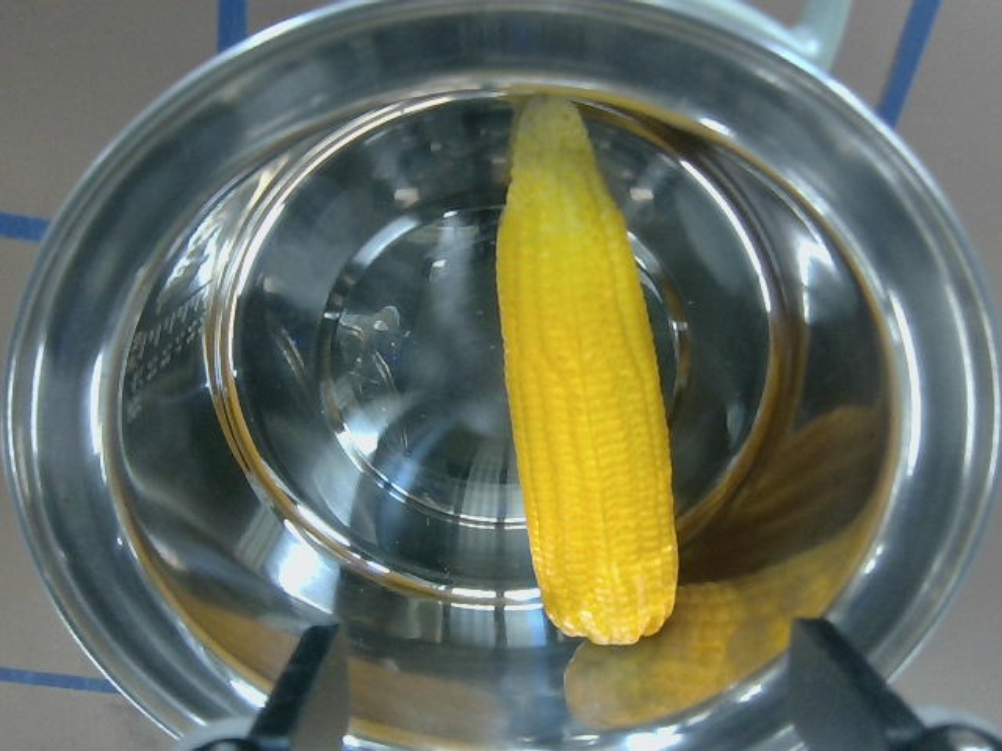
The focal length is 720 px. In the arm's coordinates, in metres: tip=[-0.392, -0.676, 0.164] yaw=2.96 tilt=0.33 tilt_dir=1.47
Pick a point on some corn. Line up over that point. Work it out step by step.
Corn: at (589, 426)
Where the gripper would land: (538, 463)
Gap right in the picture ≈ 0.015 m
Gap up in the picture ≈ 0.015 m
Picture right, in the arm's axes = (cos(yaw), sin(yaw)) = (cos(2.96), sin(2.96)) = (-0.984, 0.181)
Picture up, in the arm's axes = (-sin(yaw), cos(yaw)) = (-0.181, -0.984)
Move = gap right · picture right + gap up · picture up = 0.015 · (-0.984, 0.181) + 0.015 · (-0.181, -0.984) = (-0.017, -0.012) m
Target = tip + move = (-0.392, -0.676) + (-0.017, -0.012) = (-0.409, -0.688) m
Distance to move = √((-0.017)² + (-0.012)²) = 0.021 m
Lined up already (within 0.02 m)? 0.021 ≥ 0.02, so no
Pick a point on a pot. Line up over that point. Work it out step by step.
Pot: at (259, 438)
Where the gripper would land: (538, 463)
Gap right in the picture ≈ -0.097 m
Gap up in the picture ≈ -0.008 m, after correcting for the viewing angle (in raw pixels, the point is above the landing spot)
Picture right, in the arm's axes = (cos(yaw), sin(yaw)) = (cos(2.96), sin(2.96)) = (-0.984, 0.181)
Picture up, in the arm's axes = (-sin(yaw), cos(yaw)) = (-0.181, -0.984)
Move = gap right · picture right + gap up · picture up = -0.097 · (-0.984, 0.181) + (-0.008) · (-0.181, -0.984) = (0.097, -0.010) m
Target = tip + move = (-0.392, -0.676) + (0.097, -0.010) = (-0.295, -0.686) m
Distance to move = √(0.097² + (-0.010)²) = 0.098 m
Lined up already (within 0.02 m)? 0.098 ≥ 0.02, so no
